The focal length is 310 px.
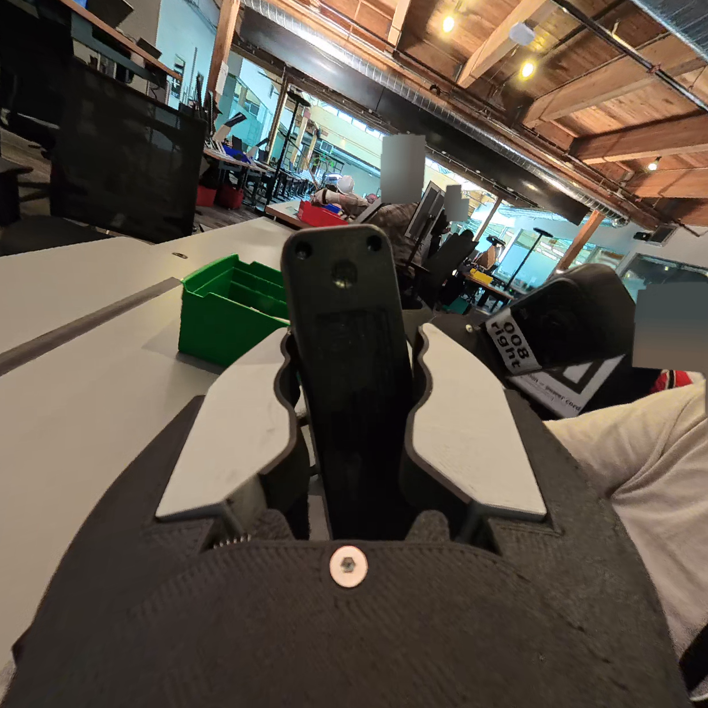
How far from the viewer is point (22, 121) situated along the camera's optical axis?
1925 mm

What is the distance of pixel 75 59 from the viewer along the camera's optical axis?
1087mm

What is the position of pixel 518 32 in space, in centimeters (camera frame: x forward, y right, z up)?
(318.5, 172.2, 336.5)

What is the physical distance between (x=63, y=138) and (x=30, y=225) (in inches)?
14.63

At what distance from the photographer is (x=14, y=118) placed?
190.3 cm

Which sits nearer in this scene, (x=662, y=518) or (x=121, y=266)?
(x=662, y=518)

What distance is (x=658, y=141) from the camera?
3.901m

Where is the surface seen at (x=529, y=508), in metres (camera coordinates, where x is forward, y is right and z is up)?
(0.062, 0.035, -0.030)

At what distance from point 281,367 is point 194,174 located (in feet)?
5.378

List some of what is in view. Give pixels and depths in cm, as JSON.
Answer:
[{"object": "long black plastic power strip", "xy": [348, 362], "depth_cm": 10.9}]

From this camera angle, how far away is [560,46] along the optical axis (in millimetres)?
3503

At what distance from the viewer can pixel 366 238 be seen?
10.6 centimetres

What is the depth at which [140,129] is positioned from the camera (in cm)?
123.4

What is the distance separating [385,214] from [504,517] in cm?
206.8

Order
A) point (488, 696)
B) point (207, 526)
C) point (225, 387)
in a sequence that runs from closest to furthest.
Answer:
1. point (488, 696)
2. point (207, 526)
3. point (225, 387)

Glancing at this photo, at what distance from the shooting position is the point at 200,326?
0.407m

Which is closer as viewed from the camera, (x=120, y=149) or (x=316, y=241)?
(x=316, y=241)

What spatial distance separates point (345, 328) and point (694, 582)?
0.412 m
